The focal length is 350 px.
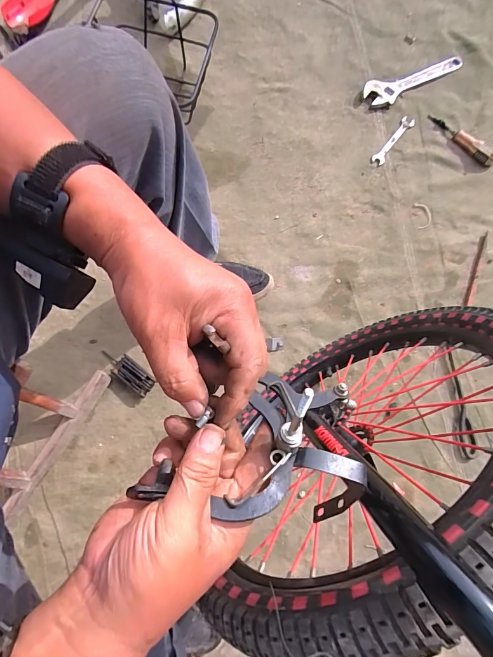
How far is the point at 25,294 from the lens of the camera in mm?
341

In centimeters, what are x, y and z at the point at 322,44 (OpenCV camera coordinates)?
(17.7, -66.9, 83.2)

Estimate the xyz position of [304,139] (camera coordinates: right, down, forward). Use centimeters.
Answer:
(13.2, -43.2, 80.8)

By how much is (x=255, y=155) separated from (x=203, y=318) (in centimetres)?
71.3

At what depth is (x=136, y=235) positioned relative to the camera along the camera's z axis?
0.719 feet

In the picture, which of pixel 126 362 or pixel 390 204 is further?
pixel 390 204

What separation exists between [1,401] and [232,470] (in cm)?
19.8

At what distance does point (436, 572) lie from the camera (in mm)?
223

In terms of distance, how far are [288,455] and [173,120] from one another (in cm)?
32.0

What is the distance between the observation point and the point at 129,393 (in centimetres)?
70.0

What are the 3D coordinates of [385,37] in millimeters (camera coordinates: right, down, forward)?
(326, -687, 838)

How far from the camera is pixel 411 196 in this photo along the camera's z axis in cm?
80.0

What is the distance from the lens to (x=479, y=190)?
800mm

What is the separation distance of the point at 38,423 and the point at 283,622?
23.28 inches

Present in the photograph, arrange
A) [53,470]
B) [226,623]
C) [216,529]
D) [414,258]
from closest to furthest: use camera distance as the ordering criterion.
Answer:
[216,529]
[226,623]
[53,470]
[414,258]

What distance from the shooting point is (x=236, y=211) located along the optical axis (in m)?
0.780

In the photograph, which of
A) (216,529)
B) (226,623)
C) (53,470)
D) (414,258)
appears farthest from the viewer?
(414,258)

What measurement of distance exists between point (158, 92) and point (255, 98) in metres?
0.616

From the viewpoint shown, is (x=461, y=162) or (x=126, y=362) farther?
(x=461, y=162)

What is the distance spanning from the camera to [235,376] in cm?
21.1

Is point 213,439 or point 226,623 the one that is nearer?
point 213,439

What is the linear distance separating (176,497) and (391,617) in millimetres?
170

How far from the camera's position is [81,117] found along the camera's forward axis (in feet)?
0.882
